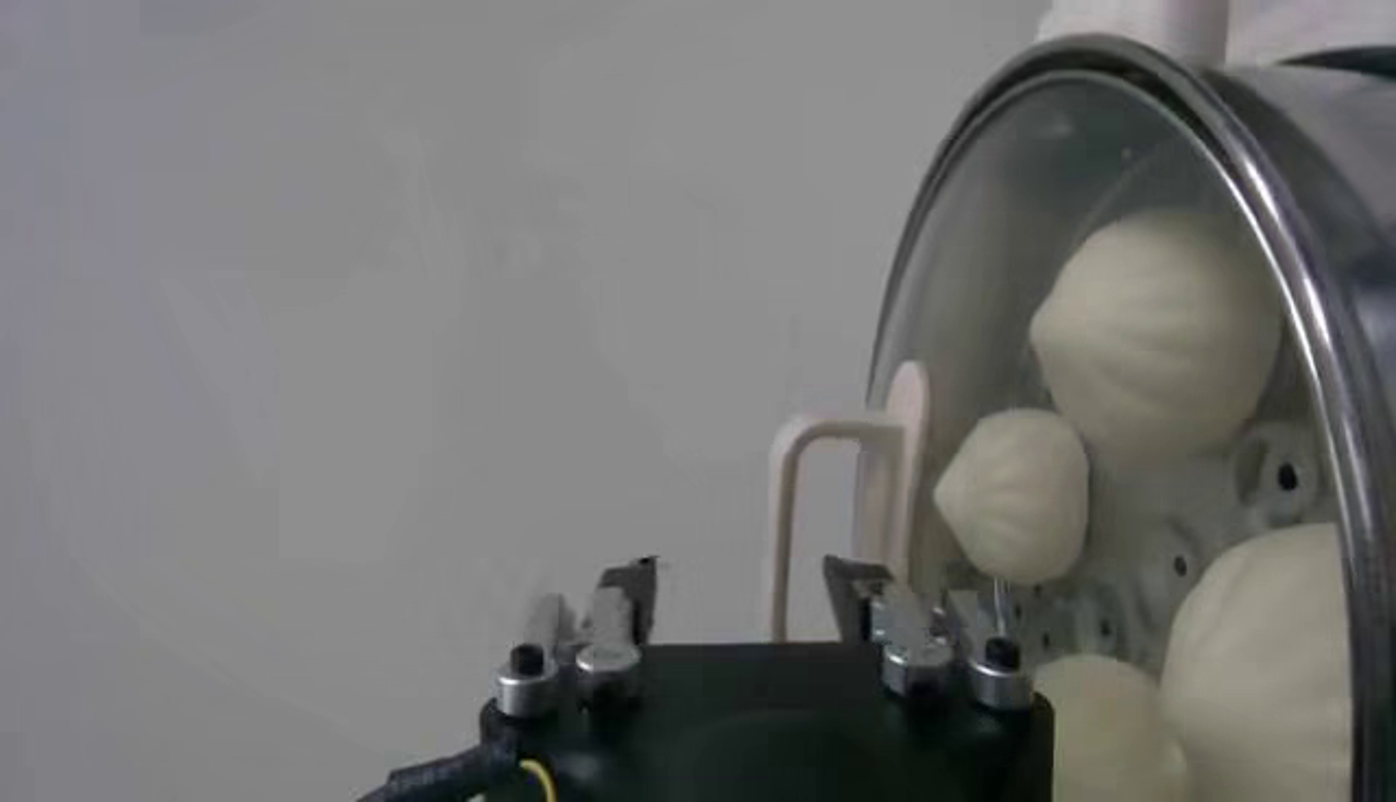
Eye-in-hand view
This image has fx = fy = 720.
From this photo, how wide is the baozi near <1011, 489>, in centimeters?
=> 6.0 centimeters
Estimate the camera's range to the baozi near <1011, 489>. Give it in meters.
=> About 0.288 meters from the camera.
